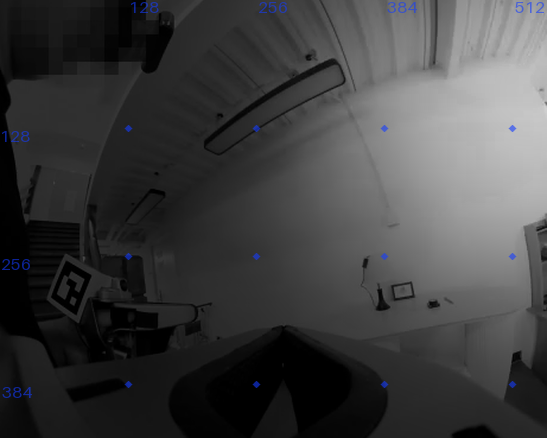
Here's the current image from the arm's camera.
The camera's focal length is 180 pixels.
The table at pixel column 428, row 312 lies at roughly 0.68 metres from the camera.
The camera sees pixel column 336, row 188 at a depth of 1.44 metres.
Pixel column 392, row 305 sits 0.96 metres from the camera.
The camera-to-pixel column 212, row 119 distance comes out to 1.57 metres.
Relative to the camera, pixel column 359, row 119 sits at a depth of 1.40 metres.
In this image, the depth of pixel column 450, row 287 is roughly 0.85 metres.
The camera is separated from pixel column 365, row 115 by 1.37 metres.
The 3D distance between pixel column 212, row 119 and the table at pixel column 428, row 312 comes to 2.19 metres.
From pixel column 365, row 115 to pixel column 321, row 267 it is 1.38 metres.
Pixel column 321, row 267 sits 1.40 metres from the camera.
